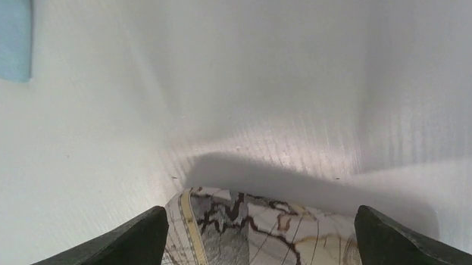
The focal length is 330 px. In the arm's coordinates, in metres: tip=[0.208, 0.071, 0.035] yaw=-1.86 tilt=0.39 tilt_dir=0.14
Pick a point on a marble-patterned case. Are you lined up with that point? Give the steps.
Marble-patterned case: at (261, 253)
Spot straight below the gripper: (270, 178)
Gap right in the image ≈ 0.001 m
Gap up in the image ≈ -0.020 m
Image right, in the arm's axes = (cos(yaw), sin(yaw)) = (cos(-1.86), sin(-1.86)) = (-0.285, -0.958)
Image up, in the arm's axes = (-sin(yaw), cos(yaw)) = (0.958, -0.285)
Move = gap right × image right + gap up × image up = 0.001 × (-0.285, -0.958) + (-0.020) × (0.958, -0.285) = (-0.019, 0.005) m
Goal = tip + move = (0.208, 0.071) + (-0.019, 0.005) = (0.189, 0.076) m
Length of the move = √((-0.019)² + 0.005²) = 0.01965 m
Lined up (within 0.02 m)? 0.01965 < 0.02, so yes
